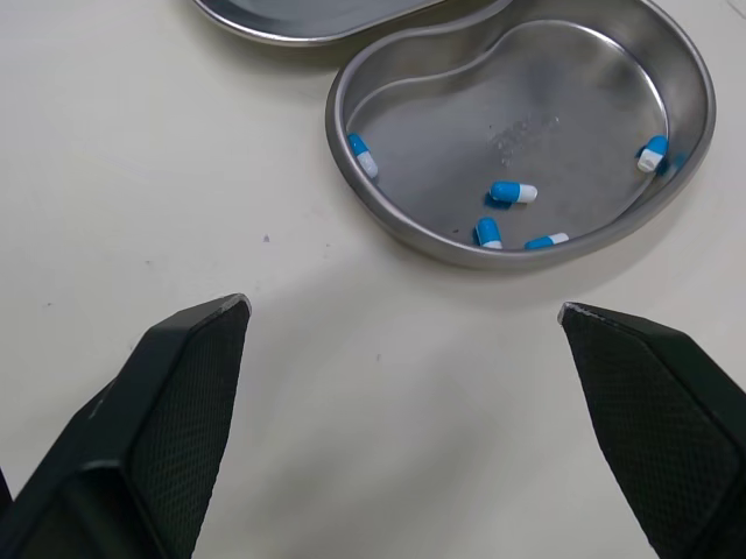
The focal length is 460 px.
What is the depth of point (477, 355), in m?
0.16
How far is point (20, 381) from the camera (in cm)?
13.9
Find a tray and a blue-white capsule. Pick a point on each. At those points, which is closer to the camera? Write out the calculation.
Tray: at (544, 93), depth ~ 21.1 cm
Blue-white capsule: at (358, 146), depth ~ 17.3 cm
Comparison: 17.3 < 21.1
Answer: blue-white capsule
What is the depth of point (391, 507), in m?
0.14
